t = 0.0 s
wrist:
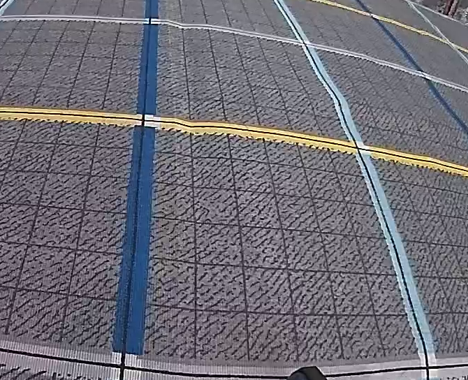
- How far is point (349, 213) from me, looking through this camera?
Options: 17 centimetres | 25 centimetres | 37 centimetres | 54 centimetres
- 17 centimetres
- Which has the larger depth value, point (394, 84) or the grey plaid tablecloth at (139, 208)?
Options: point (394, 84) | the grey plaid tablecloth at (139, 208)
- point (394, 84)
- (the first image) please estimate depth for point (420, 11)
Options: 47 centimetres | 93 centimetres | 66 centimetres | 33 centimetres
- 47 centimetres
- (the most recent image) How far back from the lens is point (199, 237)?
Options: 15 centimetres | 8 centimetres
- 15 centimetres
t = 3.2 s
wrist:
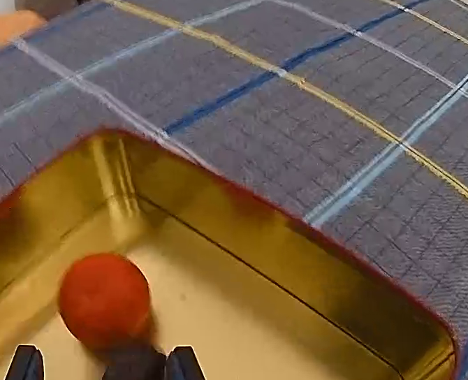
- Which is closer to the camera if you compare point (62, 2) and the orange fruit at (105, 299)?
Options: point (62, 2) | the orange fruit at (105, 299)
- the orange fruit at (105, 299)
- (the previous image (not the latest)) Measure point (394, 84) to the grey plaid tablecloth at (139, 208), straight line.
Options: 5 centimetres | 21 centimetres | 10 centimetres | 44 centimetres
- 21 centimetres
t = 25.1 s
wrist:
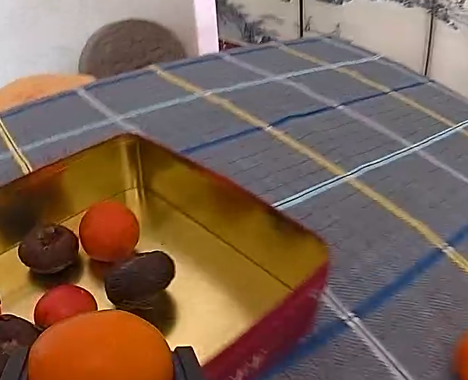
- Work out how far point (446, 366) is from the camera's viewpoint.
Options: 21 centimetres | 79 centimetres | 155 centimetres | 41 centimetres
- 21 centimetres
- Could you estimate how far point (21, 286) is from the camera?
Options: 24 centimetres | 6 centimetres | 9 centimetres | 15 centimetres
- 24 centimetres
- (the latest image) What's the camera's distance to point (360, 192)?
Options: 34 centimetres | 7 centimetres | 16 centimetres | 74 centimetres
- 34 centimetres
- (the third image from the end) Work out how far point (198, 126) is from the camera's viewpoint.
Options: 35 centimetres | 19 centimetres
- 19 centimetres
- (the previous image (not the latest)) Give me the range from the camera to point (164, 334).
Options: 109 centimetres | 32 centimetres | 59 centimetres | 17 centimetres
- 17 centimetres
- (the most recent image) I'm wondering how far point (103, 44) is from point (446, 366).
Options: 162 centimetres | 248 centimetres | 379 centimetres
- 162 centimetres
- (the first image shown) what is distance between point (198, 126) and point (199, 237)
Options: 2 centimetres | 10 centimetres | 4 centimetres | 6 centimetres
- 6 centimetres
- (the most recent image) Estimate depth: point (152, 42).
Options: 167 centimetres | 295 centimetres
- 167 centimetres
